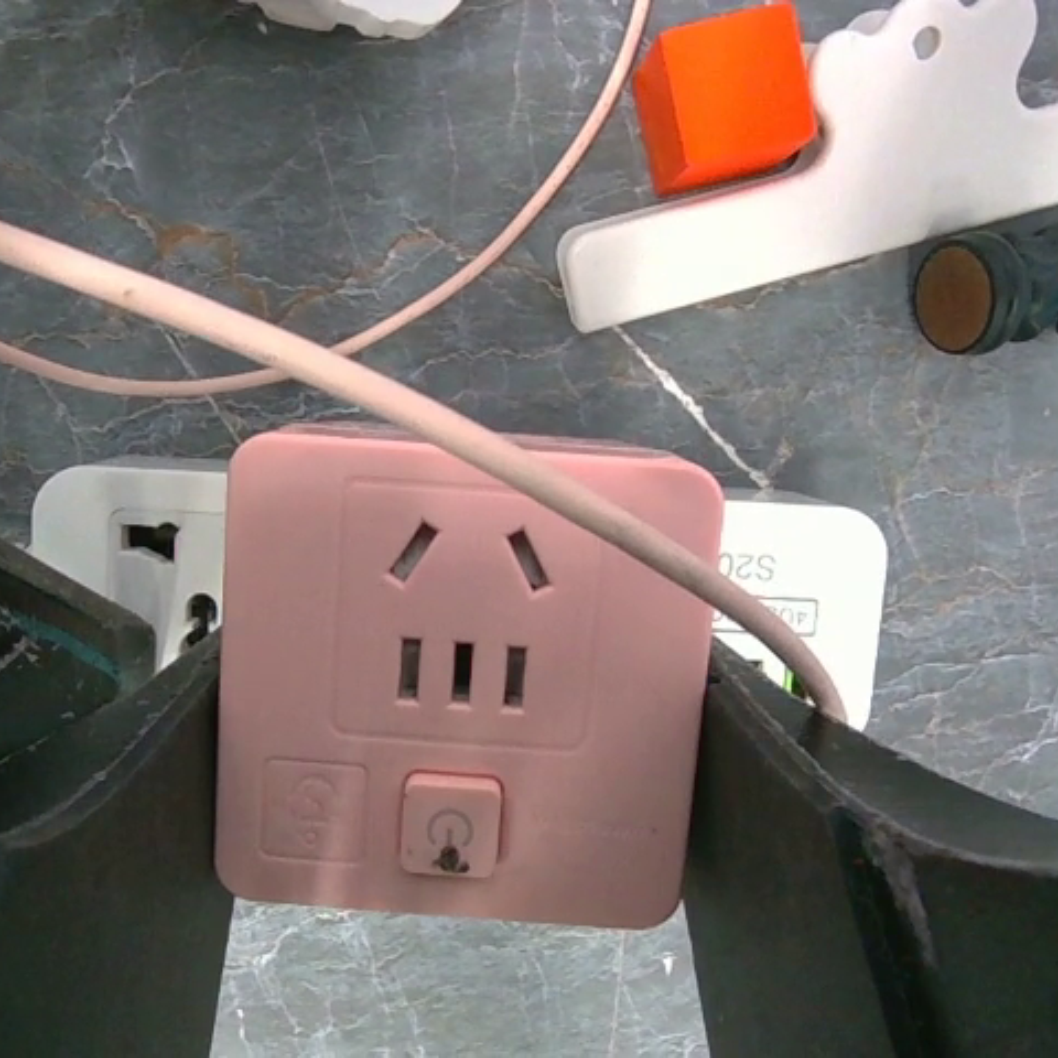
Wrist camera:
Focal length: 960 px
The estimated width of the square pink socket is 58 mm.
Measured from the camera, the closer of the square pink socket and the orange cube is the square pink socket.
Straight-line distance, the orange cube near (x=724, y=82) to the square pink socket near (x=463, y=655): 121 mm.
